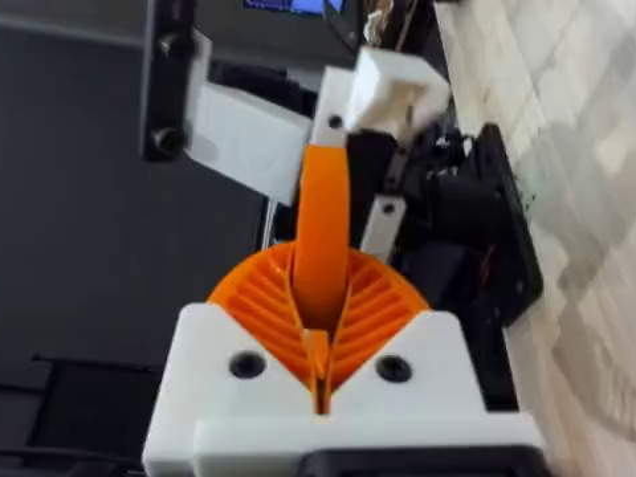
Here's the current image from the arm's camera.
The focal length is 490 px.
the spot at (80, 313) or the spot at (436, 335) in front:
The spot at (436, 335).
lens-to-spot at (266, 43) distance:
3.30 metres.
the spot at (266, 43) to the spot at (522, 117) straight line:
3.16 metres.
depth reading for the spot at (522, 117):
0.44 metres.
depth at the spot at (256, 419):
0.11 metres.
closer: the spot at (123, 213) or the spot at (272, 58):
The spot at (123, 213).
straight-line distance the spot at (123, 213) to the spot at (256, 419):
2.52 metres.
